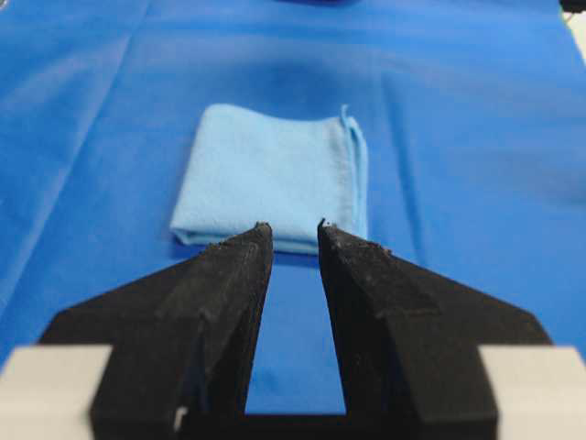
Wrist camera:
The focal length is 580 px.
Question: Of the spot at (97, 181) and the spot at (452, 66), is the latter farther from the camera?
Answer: Yes

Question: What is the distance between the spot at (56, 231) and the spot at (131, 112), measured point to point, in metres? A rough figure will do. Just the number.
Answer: 0.16

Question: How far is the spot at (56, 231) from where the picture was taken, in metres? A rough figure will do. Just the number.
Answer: 0.44

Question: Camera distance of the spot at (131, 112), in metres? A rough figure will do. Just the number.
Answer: 0.55

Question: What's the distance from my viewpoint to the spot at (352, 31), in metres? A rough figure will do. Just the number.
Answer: 0.69

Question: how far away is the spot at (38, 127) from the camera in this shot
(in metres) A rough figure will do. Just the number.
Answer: 0.53

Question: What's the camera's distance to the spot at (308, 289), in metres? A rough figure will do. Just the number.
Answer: 0.42

